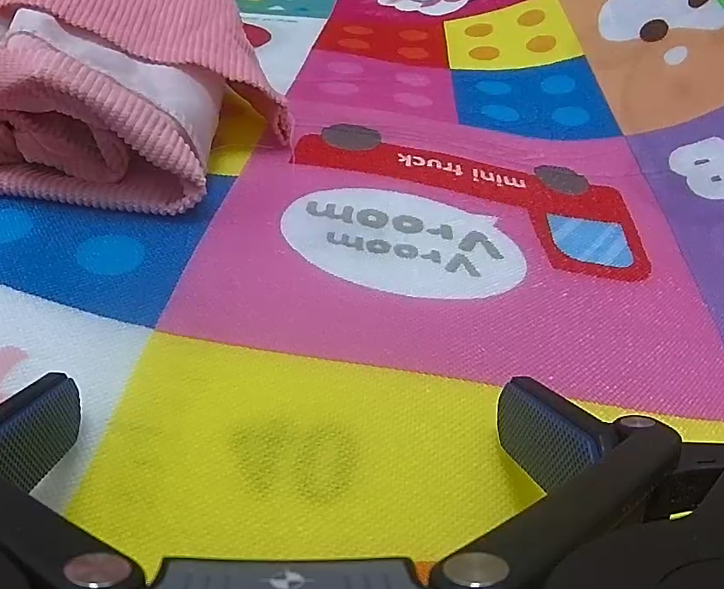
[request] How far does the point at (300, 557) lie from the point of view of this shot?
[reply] ~124 millimeters
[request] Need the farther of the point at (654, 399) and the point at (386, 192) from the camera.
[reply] The point at (386, 192)
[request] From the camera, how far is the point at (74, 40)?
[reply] ~215 millimeters
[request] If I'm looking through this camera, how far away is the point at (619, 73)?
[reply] ~362 millimeters
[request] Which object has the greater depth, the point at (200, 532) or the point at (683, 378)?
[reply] The point at (683, 378)
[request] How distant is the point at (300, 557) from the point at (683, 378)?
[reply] ~137 millimeters
